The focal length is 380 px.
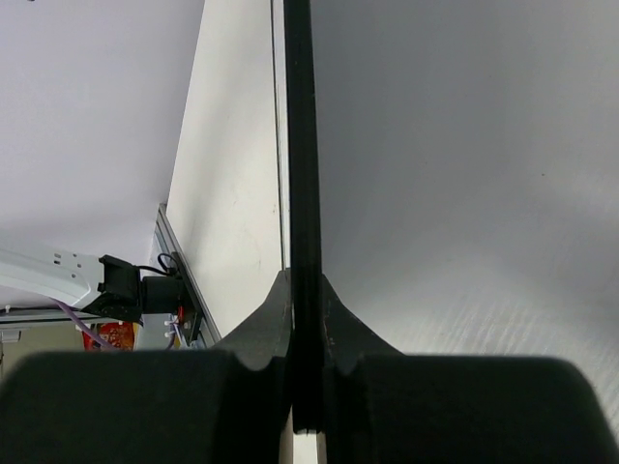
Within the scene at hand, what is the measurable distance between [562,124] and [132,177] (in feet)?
2.682

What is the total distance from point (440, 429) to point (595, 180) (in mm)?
171

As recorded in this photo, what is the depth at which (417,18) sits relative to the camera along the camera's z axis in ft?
0.802

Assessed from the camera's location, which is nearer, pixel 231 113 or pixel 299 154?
pixel 299 154

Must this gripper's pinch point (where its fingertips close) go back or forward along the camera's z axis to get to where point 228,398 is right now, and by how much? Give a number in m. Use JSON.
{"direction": "back", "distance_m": 0.112}

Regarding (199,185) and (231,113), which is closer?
(231,113)

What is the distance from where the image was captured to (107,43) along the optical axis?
27.03 inches

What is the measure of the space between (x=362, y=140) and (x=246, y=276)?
0.758 ft

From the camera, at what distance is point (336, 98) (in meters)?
0.316

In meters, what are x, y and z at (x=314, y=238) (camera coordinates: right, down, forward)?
(0.001, 0.000, 0.101)

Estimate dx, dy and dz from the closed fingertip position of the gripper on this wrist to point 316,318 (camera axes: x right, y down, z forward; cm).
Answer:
(0.3, 0.4, -5.2)

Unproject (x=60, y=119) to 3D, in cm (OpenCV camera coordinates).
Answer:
(-47.2, -22.2, 70.4)

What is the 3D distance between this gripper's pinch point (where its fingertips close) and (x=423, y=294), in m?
0.106

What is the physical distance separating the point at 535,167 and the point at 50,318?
98.9 centimetres

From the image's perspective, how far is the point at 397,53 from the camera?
25.8 cm

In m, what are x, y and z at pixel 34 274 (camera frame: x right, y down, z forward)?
(-0.350, 0.047, 0.474)

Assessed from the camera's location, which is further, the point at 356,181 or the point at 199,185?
the point at 199,185

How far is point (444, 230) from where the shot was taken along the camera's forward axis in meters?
0.218

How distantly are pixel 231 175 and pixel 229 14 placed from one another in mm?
253

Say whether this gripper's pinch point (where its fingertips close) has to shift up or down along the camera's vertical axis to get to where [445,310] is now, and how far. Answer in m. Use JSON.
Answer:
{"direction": "down", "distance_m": 0.024}

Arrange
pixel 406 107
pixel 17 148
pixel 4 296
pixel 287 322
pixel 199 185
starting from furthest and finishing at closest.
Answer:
pixel 4 296 > pixel 17 148 > pixel 199 185 > pixel 406 107 > pixel 287 322

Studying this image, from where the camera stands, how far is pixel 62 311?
2.824ft

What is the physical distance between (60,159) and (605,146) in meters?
0.850

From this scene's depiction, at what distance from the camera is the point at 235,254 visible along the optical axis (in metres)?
0.478

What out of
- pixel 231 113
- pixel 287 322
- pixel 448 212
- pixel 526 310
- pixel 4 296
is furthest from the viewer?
pixel 4 296

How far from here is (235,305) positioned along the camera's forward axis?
1.531ft

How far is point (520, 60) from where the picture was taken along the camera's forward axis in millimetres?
186
